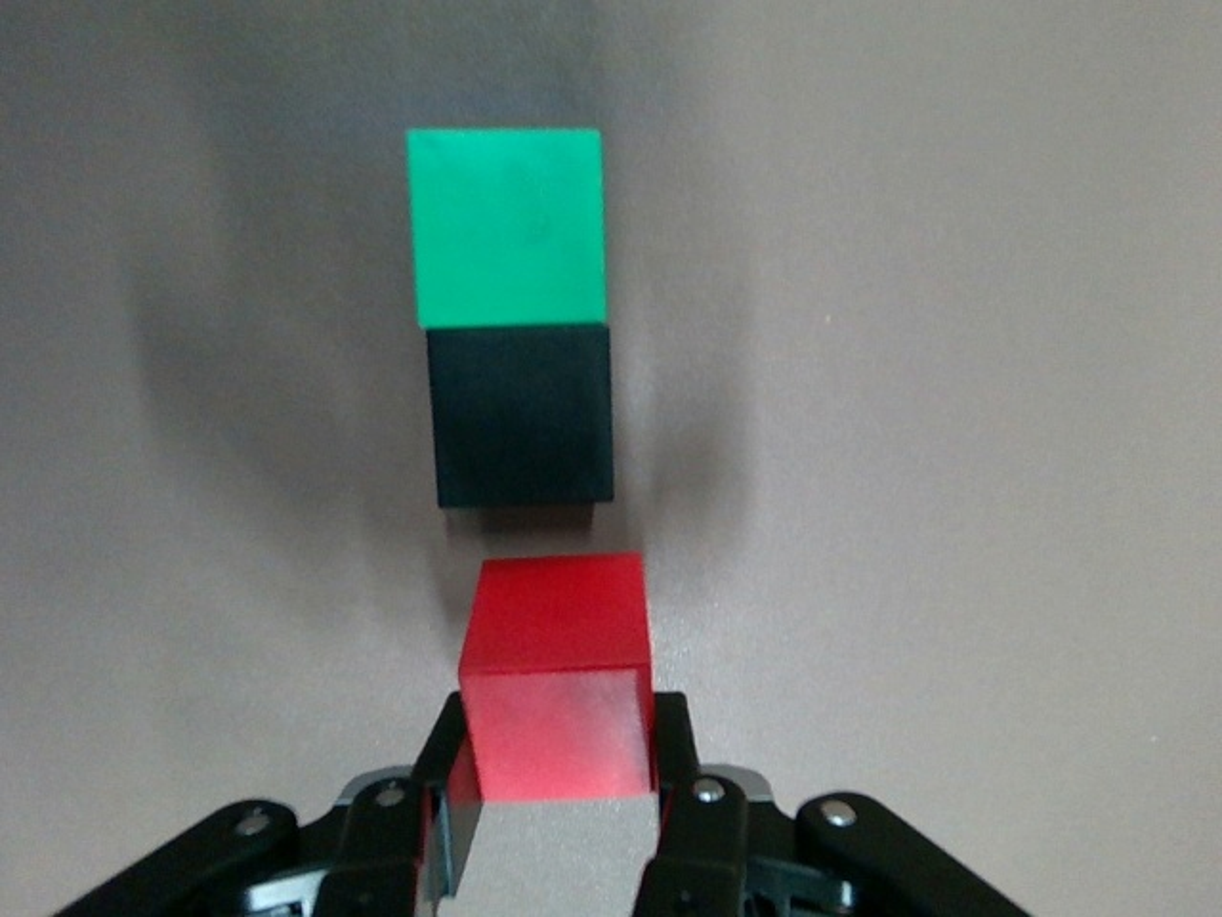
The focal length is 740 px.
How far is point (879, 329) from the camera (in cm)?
18.0
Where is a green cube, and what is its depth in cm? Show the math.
Pixel: (506, 201)
Endpoints: (503, 131), (509, 326)
Size in the image = sqrt((509 - 503)^2 + (326 - 131)^2) = 195 px
Physical size: about 3.3 cm
Distance from the camera = focal length * physical size / size in the image = 740 * 3.3 / 195 = 12.5 cm
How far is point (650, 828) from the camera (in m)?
0.20
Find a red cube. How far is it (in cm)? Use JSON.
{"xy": [554, 667], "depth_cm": 12.6}
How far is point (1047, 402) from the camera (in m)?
0.19
